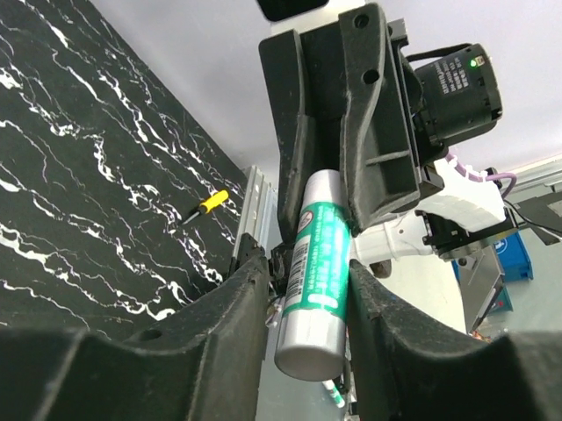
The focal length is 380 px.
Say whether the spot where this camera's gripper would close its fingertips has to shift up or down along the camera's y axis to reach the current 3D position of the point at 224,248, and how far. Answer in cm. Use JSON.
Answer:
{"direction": "down", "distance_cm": 4.9}

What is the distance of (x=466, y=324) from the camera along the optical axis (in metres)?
0.91

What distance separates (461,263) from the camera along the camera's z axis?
1027 millimetres

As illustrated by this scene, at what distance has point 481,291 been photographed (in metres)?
0.88

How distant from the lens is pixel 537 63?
63.5 centimetres

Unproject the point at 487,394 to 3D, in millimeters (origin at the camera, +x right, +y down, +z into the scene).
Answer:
(21, 19, 36)

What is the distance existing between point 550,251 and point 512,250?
0.33 meters

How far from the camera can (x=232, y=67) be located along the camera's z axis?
0.70 meters

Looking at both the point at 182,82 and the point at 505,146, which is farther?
the point at 505,146

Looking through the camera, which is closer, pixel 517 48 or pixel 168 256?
pixel 168 256

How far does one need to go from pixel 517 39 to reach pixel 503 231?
36.6cm

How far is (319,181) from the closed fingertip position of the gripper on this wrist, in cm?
3.1

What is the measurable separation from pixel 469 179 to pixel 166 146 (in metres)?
0.47

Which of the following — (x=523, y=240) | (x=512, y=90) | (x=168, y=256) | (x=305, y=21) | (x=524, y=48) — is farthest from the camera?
(x=523, y=240)

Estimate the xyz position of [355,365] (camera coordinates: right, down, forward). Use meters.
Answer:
(0.023, 0.047, 0.113)

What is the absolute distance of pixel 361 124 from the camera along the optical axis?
159 mm

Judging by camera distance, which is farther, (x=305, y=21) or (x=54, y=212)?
(x=54, y=212)

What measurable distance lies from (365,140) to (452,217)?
0.34 metres

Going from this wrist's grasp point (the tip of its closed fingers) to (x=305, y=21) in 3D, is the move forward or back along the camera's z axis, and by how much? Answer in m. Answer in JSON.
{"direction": "forward", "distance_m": 0.067}

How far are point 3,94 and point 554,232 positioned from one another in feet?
2.90

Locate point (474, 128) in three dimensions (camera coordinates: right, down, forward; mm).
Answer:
(148, -63, 279)

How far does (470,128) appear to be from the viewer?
0.27 metres

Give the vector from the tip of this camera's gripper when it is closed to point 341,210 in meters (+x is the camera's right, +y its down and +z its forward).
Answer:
(0.013, -0.019, -0.011)

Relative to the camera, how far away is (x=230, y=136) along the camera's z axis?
800mm

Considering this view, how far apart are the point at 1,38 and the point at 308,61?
43.5 centimetres

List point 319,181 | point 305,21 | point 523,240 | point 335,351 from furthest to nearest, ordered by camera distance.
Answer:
point 523,240, point 305,21, point 319,181, point 335,351

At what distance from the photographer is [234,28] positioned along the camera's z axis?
650 mm
